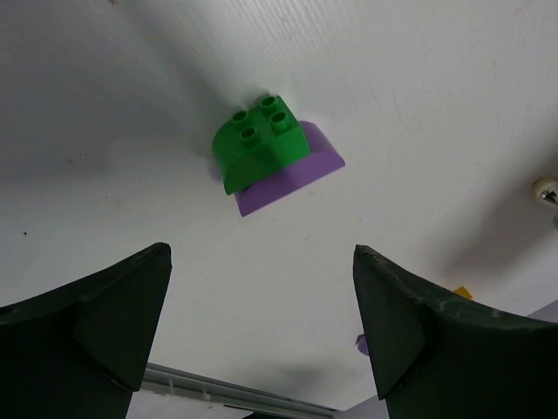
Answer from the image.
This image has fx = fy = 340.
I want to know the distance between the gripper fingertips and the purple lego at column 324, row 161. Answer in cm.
about 6.4 cm
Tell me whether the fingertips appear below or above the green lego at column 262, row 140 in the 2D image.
below
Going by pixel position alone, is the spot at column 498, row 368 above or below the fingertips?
below
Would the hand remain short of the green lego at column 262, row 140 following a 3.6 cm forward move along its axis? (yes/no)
yes
